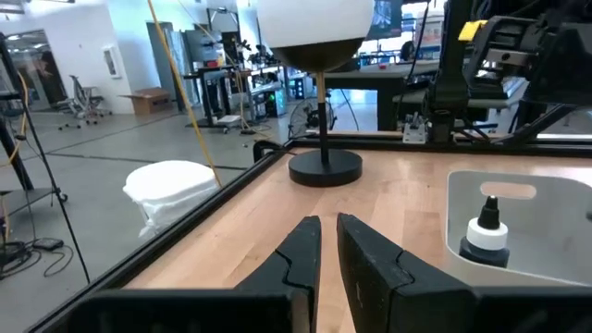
Prompt: How far into the scene is the surface at (507, 272), counting from the camera?
Response: around 216 millimetres

Prompt: Quick sanity check: the surface at (403, 271) more than 30 millimetres out from the camera?
Response: yes

Prompt: Compute the norm of the vector from the surface at (515, 36) to the surface at (507, 272).
Response: around 181 millimetres

Prompt: How far does the surface at (515, 36) lie from the point of view of this shot?
Response: around 233 millimetres

Prompt: What's the depth of the surface at (482, 95) in this frame?
Response: around 880 millimetres

Prompt: For the surface at (100, 200) and the surface at (543, 50), whose distance to the camera is larger?
Response: the surface at (100, 200)

Prompt: How far does the camera sit from the surface at (37, 178)?
Response: around 3088 millimetres

Prompt: What is the direct line distance between the surface at (37, 178) and the surface at (403, 271)?
Response: around 4082 millimetres

